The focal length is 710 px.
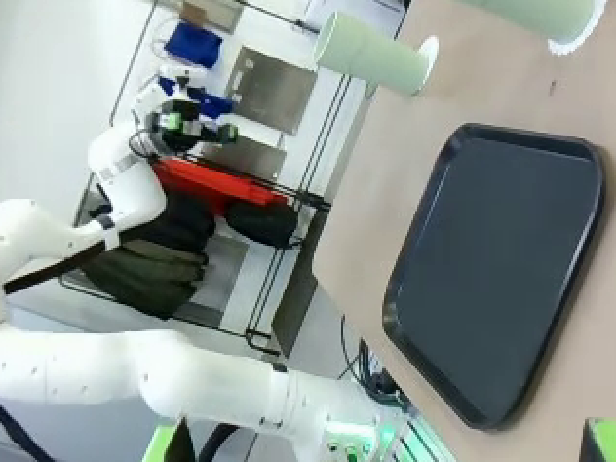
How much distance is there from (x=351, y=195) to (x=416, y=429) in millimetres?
398

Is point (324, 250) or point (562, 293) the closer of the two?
point (562, 293)

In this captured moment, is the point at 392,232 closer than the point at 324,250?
Yes

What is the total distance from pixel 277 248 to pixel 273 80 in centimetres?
105.5

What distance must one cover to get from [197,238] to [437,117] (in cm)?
337.9

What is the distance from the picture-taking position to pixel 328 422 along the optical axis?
105.8 centimetres

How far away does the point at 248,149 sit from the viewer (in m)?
4.45

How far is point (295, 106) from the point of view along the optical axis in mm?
4443

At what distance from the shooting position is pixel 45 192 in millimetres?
4305

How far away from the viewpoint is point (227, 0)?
4249 millimetres

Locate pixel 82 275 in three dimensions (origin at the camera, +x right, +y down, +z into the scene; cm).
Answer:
(-139.8, 27.0, 422.7)

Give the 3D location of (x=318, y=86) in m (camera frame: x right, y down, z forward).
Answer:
(0.061, -0.918, 4.435)

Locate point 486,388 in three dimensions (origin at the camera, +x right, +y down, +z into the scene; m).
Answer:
(0.156, 0.139, 0.598)

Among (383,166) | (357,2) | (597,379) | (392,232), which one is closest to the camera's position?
(597,379)

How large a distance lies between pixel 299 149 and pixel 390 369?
12.351ft

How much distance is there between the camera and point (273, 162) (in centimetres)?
448.8

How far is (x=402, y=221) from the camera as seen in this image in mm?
920

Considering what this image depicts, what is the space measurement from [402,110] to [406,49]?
0.09 m

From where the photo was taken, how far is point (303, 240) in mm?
4538

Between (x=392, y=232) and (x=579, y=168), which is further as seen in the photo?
(x=392, y=232)

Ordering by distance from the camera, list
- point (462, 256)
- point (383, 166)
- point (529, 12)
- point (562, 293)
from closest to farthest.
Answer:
1. point (562, 293)
2. point (529, 12)
3. point (462, 256)
4. point (383, 166)

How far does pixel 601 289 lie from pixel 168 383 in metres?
0.65

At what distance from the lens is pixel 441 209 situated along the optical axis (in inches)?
31.94
